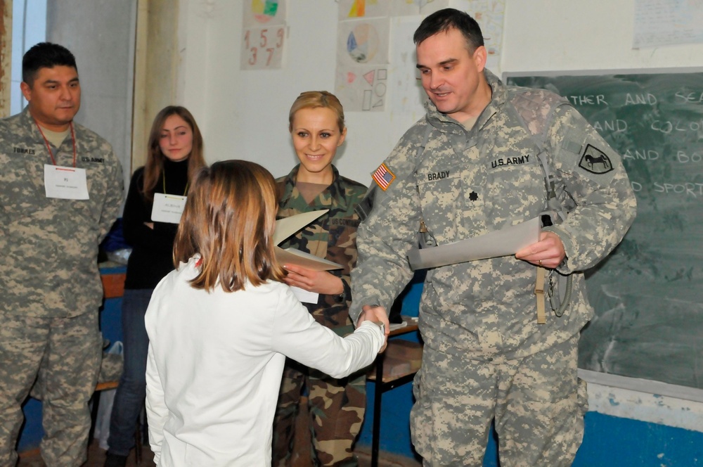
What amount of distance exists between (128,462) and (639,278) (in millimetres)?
2675

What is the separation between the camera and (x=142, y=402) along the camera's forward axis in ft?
11.3

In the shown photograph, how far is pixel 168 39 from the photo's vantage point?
445cm

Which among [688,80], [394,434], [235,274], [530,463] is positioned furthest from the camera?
[394,434]

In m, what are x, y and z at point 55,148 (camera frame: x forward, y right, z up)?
(3.17, -1.33, 0.38)

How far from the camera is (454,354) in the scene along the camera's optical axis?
2.27m

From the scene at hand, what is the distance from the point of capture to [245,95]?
434 cm

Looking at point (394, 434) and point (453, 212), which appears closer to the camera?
point (453, 212)

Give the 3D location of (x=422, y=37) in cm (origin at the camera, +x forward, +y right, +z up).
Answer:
(229, 23, 64)

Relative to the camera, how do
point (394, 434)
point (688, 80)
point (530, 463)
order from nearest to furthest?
point (530, 463) < point (688, 80) < point (394, 434)

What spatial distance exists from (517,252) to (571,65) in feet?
4.72

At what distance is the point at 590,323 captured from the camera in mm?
3121

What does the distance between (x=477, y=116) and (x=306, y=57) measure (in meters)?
1.96

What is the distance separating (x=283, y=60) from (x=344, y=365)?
272cm

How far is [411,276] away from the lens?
7.93ft

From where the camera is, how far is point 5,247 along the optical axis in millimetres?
3018

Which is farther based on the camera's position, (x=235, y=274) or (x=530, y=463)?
(x=530, y=463)

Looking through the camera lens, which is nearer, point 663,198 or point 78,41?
point 663,198

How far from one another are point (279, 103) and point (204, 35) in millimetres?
760

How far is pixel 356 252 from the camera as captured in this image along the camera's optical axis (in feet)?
9.30

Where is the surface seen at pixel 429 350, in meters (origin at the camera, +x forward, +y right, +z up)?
(2.36, 0.26, -0.39)

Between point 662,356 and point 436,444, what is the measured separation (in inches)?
47.8

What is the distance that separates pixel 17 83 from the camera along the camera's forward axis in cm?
394
